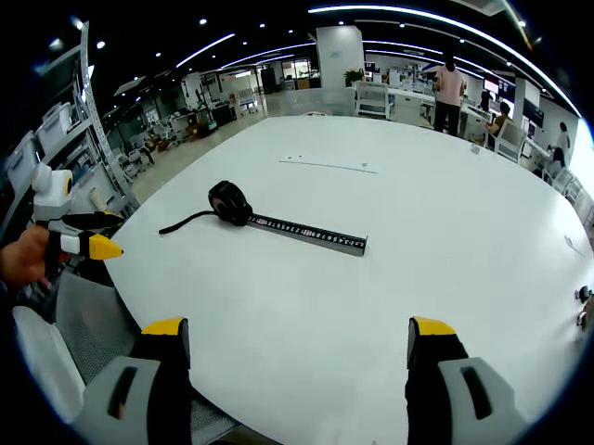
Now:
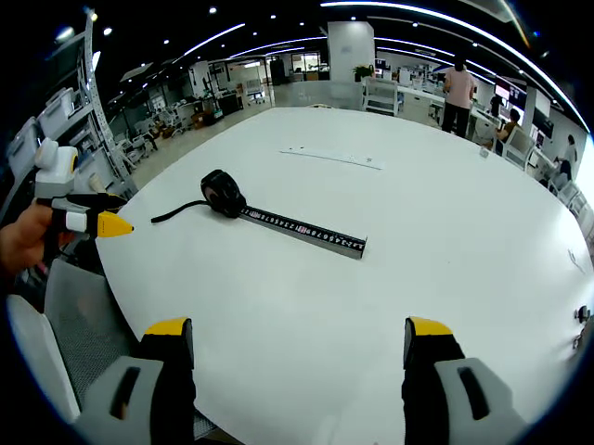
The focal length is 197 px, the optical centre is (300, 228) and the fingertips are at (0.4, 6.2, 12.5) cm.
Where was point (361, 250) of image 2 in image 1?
[362, 248]
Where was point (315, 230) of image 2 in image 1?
[319, 232]
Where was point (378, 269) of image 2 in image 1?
[379, 268]
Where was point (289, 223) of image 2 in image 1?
[294, 228]
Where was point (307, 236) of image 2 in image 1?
[312, 239]
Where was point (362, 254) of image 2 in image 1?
[364, 252]
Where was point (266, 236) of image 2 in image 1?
[273, 241]
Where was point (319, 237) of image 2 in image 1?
[324, 239]
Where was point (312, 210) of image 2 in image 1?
[315, 215]
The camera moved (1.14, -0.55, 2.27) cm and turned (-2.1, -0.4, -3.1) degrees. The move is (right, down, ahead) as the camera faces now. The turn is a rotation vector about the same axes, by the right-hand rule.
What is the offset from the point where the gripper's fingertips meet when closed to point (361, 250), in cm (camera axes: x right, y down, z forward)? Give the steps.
In image 1: (362, 248)
Lens distortion: small
With the camera's turn undone = (362, 248) rotated by (2.1, 0.4, 3.1) degrees = (362, 244)
Parallax in y = 244 − 250 = -6 px, too small to triangulate
Depth by eye ≈ 27.1 cm
Right of the camera ≈ 8.7 cm
Down from the camera ≈ 3.1 cm
Offset = (right, down, depth) − fingertips = (8.7, 3.1, 27.1) − (0.4, 6.2, 12.5) = (8.3, -3.1, 14.6) cm
Between the fingers? no
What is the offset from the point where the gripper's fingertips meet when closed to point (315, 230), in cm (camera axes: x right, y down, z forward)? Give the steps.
In image 1: (319, 232)
Lens distortion: small
With the camera's turn undone = (319, 232) rotated by (2.1, 0.4, 3.1) degrees = (320, 226)
Parallax in x = 320 − 315 = 5 px, too small to triangulate
Depth by eye ≈ 30.9 cm
Right of the camera = (x − centre x) × depth / focal length = (315 − 300) × 30.9 / 197 = 2.4 cm
Down from the camera = (y − centre y) × depth / focal length = (230 − 228) × 30.9 / 197 = 0.3 cm
Offset = (right, down, depth) − fingertips = (2.4, 0.3, 30.9) − (0.4, 6.2, 12.5) = (2.0, -5.9, 18.4) cm
Between the fingers? no
